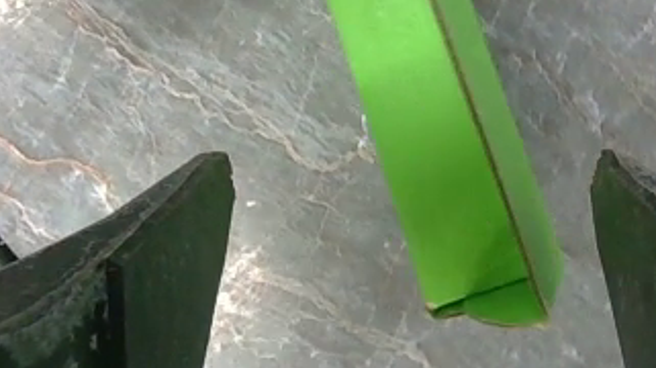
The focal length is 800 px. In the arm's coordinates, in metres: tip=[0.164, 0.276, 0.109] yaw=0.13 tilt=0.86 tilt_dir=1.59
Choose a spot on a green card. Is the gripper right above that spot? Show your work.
Green card: at (481, 242)
Where the gripper would land: (399, 160)
Gap right in the image ~ 0.016 m
Gap up in the image ~ -0.016 m
Image right, in the arm's axes = (cos(yaw), sin(yaw)) = (cos(0.13), sin(0.13)) = (0.992, 0.130)
Image up, in the arm's axes = (-sin(yaw), cos(yaw)) = (-0.130, 0.992)
Move = gap right * image right + gap up * image up = 0.016 * (0.992, 0.130) + (-0.016) * (-0.130, 0.992) = (0.018, -0.014) m
Goal = tip + move = (0.164, 0.276) + (0.018, -0.014) = (0.182, 0.262) m
Length of the move = sqrt(0.018**2 + (-0.014)**2) = 0.023 m
Lined up (within 0.02 m)? 0.023 >= 0.02, so no
